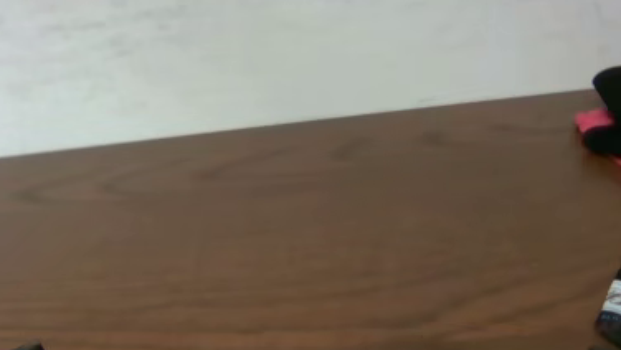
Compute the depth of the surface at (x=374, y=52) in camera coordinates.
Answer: Depth: 22.5 inches.
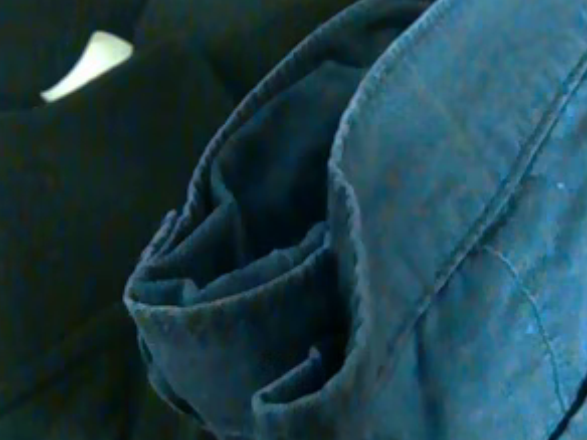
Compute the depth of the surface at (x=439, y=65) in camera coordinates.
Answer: Depth: 7.3 inches.
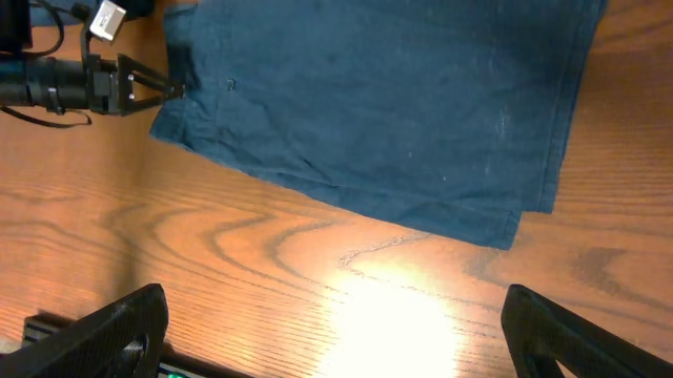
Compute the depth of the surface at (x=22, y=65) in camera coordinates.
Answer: Depth: 14.2 inches.
